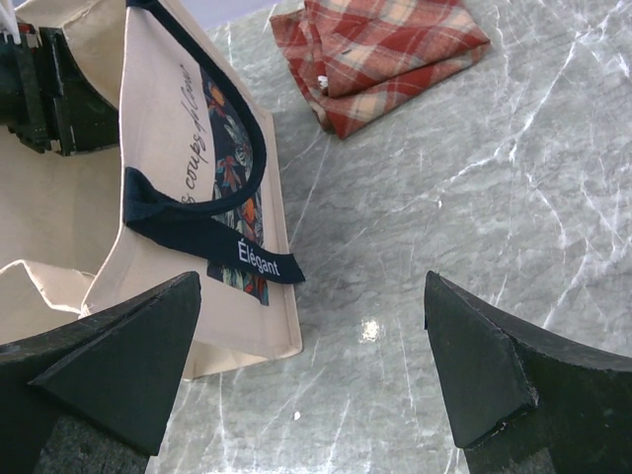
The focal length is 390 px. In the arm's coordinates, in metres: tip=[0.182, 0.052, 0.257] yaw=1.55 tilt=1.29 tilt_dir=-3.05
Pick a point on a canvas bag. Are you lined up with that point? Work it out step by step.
Canvas bag: pixel (62, 242)
Spot straight below the gripper: (418, 350)
Error right in the image ~ -0.291 m
Error up in the image ~ 0.090 m
Image right, in the arm's axes = (cos(yaw), sin(yaw)) = (cos(1.55), sin(1.55)) = (0.021, 1.000)
Image up, in the arm's axes = (-sin(yaw), cos(yaw)) = (-1.000, 0.021)
Move = error right * image right + error up * image up = -0.291 * (0.021, 1.000) + 0.090 * (-1.000, 0.021) = (-0.096, -0.289) m
New position = tip + move = (0.182, 0.052) + (-0.096, -0.289) = (0.086, -0.237) m
Length of the move = sqrt((-0.096)**2 + (-0.289)**2) = 0.305 m
Lined up (within 0.02 m)? 0.305 >= 0.02, so no
